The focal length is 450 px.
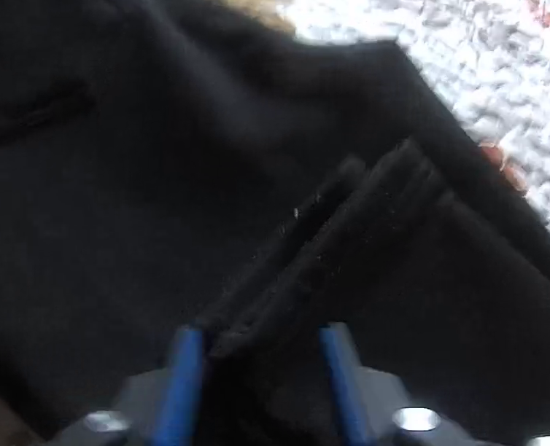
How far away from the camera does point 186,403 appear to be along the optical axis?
0.284 ft

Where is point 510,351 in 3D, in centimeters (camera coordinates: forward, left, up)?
(14.2, -8.5, -4.6)

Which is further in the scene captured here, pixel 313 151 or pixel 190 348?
pixel 313 151

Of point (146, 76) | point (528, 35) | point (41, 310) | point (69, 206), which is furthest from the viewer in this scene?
point (528, 35)

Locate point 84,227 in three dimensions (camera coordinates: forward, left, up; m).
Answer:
(0.153, 0.070, -0.002)

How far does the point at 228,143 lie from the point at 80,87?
7.1cm

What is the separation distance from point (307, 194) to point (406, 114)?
0.199 ft

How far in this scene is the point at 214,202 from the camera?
0.553 feet

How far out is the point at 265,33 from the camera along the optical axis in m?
0.20

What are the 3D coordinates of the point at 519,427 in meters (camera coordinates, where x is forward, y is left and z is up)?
(0.130, -0.087, -0.072)

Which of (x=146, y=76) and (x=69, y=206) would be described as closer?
(x=69, y=206)

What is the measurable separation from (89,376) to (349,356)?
0.08 metres

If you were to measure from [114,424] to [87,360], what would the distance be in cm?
6.3

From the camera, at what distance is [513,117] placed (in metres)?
0.25

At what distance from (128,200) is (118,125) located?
0.04 metres

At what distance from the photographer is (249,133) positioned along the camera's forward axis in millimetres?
181

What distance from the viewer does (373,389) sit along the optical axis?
0.290 feet

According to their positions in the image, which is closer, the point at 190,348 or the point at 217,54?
the point at 190,348

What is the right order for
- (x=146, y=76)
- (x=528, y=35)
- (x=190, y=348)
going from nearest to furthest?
(x=190, y=348)
(x=146, y=76)
(x=528, y=35)

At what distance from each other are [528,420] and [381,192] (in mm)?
101

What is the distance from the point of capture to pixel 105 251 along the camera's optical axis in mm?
151

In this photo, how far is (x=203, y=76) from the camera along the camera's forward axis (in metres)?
0.19

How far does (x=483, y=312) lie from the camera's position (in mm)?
147
